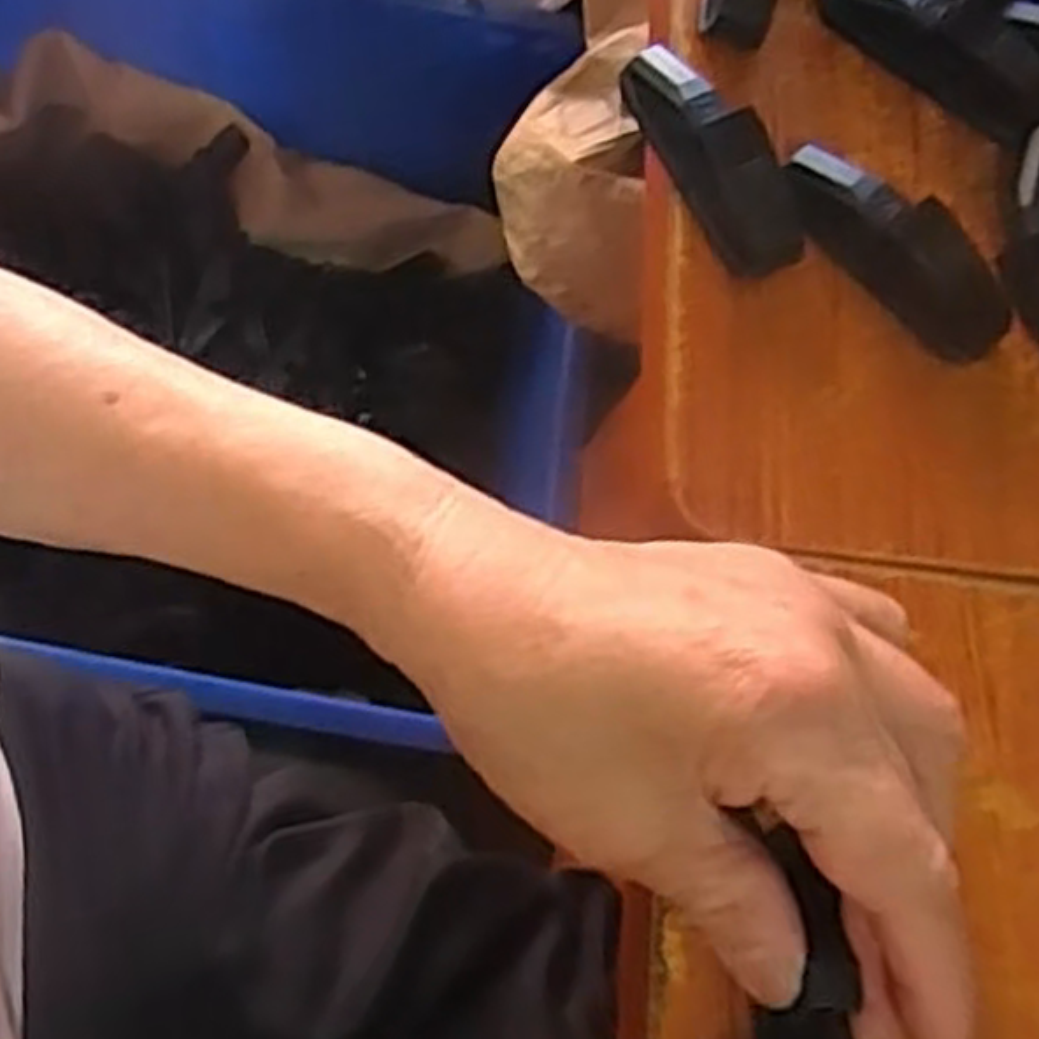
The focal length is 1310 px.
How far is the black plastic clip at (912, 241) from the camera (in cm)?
36.6
